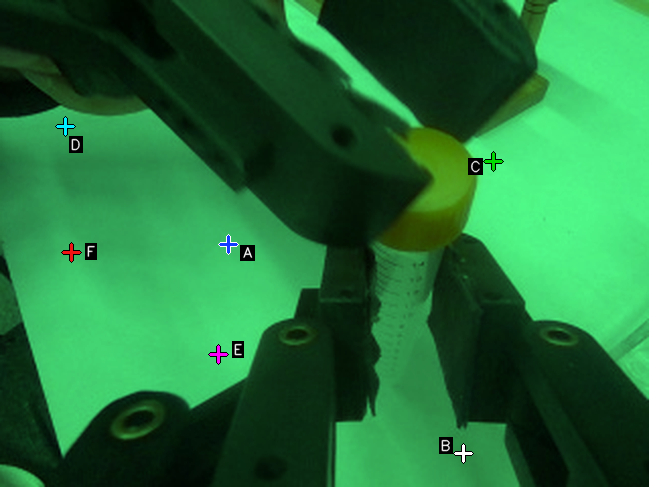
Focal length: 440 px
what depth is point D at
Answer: Approx. 31.4 cm.
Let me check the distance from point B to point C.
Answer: Approx. 17.3 cm.
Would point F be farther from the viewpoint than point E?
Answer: Yes.
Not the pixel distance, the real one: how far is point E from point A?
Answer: Approx. 6.3 cm.
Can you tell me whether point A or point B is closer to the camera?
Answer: Point B.
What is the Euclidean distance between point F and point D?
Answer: Approx. 11.2 cm.
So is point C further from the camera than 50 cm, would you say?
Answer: No.
